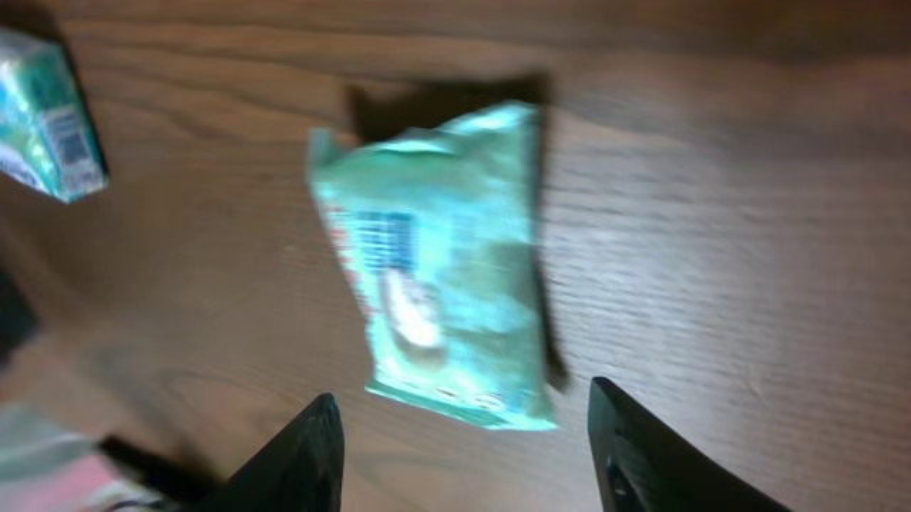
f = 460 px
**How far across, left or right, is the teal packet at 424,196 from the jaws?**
Left by 0.8 cm.

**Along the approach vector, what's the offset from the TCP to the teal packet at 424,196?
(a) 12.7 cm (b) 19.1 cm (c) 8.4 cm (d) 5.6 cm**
d

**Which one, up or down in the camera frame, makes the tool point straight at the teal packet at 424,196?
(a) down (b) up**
b

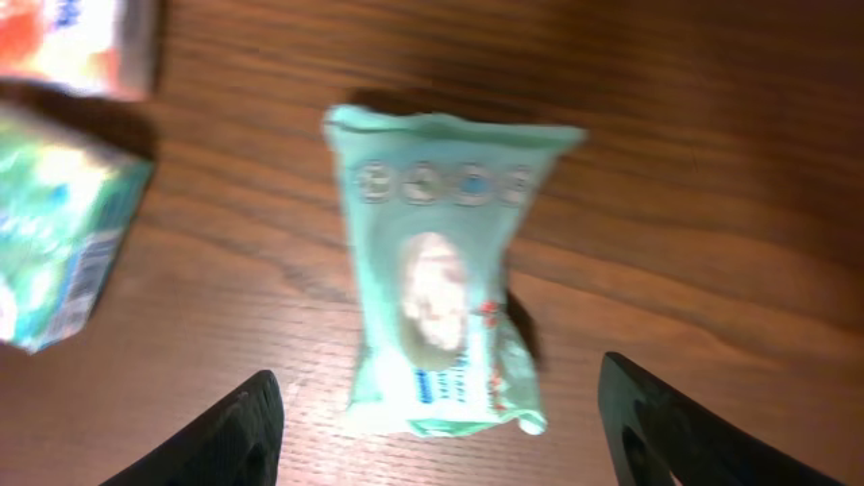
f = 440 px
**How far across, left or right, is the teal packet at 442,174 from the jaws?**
Right by 0.4 cm.

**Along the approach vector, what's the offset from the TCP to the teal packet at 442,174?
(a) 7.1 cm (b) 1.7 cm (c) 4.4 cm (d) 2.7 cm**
a

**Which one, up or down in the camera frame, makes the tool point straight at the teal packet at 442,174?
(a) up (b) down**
a

